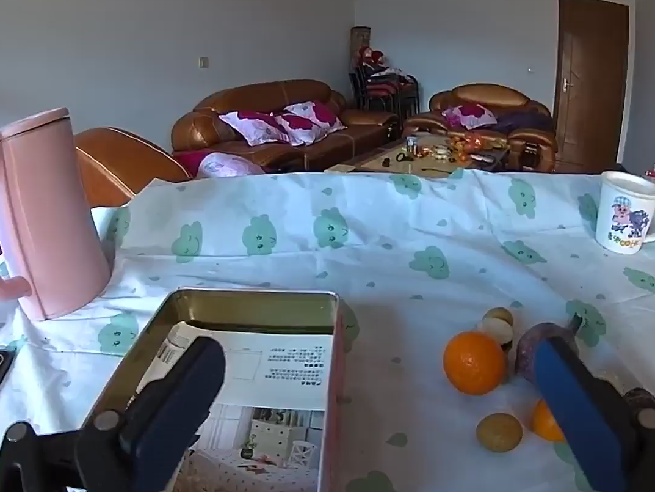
Can you tell how far the pink kettle near (57, 263) is from the camera? I need it in inches. Answer in JSON.

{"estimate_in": 11}

Could you tell me whether the orange near (474, 363) would fit into a gap 3 inches wide? Answer in JSON.

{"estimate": true}

Depth estimate for the orange near (474, 363), please. I need it in inches. Answer in JSON.

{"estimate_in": 9}

